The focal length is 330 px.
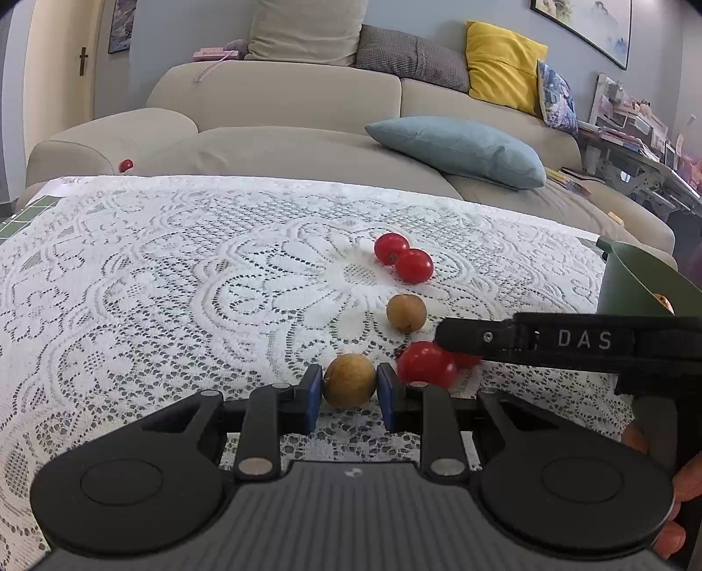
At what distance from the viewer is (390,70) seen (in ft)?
3.521

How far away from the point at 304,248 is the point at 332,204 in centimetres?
13.9

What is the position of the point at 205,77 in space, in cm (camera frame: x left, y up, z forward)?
(55.0, 80.6, 93.8)

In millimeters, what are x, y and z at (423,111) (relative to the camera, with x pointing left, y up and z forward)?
(-273, 704, 1109)

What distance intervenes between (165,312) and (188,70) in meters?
1.242

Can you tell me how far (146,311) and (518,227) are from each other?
50.9 cm

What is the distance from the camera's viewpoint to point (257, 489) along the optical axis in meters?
0.053

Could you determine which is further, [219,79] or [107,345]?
[219,79]

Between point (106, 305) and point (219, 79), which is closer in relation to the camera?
point (106, 305)

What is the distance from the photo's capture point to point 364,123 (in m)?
1.084

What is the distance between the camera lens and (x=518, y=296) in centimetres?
28.6

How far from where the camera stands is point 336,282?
257 mm

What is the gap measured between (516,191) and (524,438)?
0.770 metres

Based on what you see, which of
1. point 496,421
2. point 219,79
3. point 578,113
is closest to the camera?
point 496,421

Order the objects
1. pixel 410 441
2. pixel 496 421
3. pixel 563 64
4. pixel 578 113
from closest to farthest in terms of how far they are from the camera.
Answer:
pixel 496 421 < pixel 410 441 < pixel 563 64 < pixel 578 113

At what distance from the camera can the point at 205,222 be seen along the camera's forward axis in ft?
1.043

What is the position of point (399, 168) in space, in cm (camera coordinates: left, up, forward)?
(-9.7, 25.8, 64.3)

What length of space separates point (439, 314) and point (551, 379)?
10.0cm

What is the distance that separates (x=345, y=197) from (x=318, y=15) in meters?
1.073

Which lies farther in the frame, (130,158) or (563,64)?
(563,64)

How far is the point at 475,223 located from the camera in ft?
1.442

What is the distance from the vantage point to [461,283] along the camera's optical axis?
0.287 metres

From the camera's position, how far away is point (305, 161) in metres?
0.574
